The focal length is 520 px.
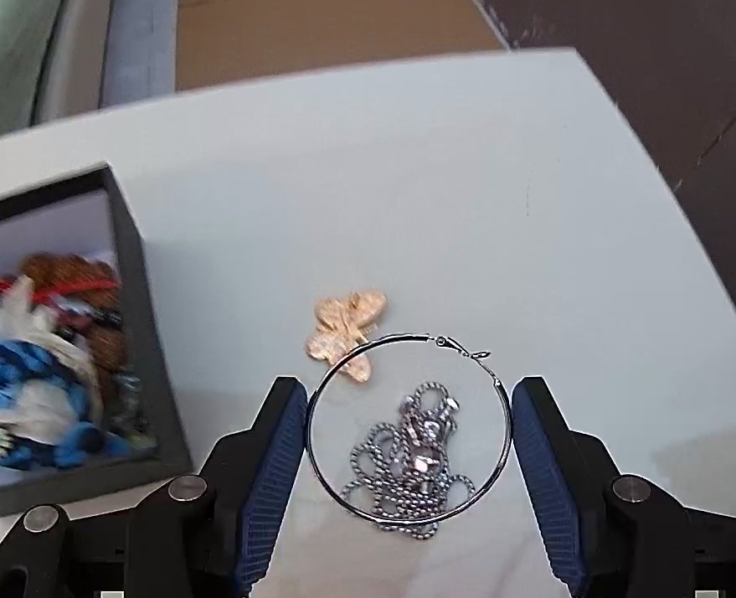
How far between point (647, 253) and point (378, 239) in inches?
5.82

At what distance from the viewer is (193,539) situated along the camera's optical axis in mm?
73

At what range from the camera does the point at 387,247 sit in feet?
0.791

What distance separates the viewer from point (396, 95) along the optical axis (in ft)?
0.924

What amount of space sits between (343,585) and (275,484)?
114 mm

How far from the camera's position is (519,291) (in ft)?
0.779

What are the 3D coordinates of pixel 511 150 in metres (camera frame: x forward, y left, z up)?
(0.272, -0.080, 0.083)

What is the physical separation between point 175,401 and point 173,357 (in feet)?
0.065

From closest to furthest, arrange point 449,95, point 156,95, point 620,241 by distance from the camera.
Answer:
point 620,241 → point 449,95 → point 156,95

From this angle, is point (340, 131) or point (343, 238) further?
point (340, 131)

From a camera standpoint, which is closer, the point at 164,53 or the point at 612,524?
the point at 612,524

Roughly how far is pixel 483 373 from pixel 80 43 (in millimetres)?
698

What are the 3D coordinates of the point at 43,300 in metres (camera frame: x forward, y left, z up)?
(0.187, 0.137, -0.003)

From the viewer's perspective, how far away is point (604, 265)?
0.246 meters

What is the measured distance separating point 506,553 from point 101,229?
21.8 cm

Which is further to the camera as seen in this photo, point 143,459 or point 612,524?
point 143,459

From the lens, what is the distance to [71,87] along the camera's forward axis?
53.1 centimetres

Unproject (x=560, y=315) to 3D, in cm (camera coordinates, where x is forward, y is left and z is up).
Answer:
(23.3, -9.1, -0.9)

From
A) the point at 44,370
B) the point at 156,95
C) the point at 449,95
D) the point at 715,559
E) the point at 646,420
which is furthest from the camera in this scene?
the point at 156,95

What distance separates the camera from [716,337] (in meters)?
0.232

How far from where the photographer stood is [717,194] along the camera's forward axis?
566 mm

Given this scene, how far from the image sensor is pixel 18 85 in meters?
0.362

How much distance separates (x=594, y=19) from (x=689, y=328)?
696 mm
